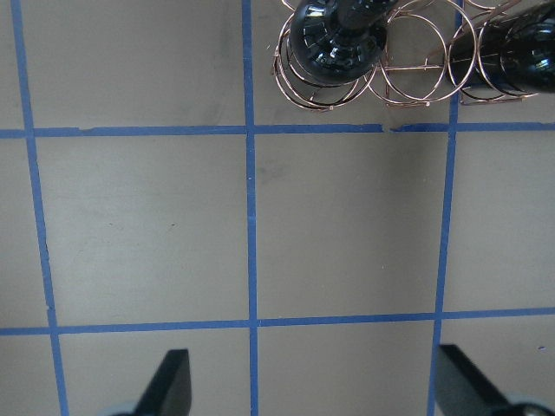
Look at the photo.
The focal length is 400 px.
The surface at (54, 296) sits 482mm from the camera.
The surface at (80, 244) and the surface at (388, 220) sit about 367mm from each other.
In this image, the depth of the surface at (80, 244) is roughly 471mm.
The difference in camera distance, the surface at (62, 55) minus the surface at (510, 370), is -107mm.
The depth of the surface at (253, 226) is 477mm.
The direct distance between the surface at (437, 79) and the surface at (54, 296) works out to 518mm.
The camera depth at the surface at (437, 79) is 454mm.
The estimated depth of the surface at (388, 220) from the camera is 484mm.
